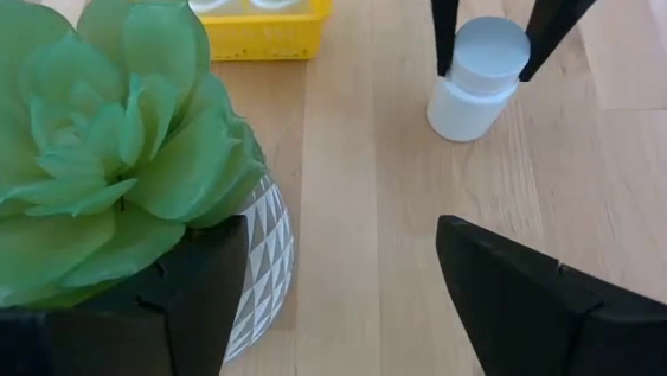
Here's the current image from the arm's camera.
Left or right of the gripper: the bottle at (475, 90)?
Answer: right
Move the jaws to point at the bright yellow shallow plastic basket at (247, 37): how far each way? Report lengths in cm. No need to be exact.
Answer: 5 left and 5 up
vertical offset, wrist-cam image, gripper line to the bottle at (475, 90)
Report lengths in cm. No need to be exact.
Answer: 2 up
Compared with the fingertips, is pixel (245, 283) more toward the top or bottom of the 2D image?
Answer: bottom
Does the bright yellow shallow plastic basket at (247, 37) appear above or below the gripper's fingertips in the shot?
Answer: above
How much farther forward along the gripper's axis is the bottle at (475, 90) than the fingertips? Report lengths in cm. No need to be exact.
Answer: 10
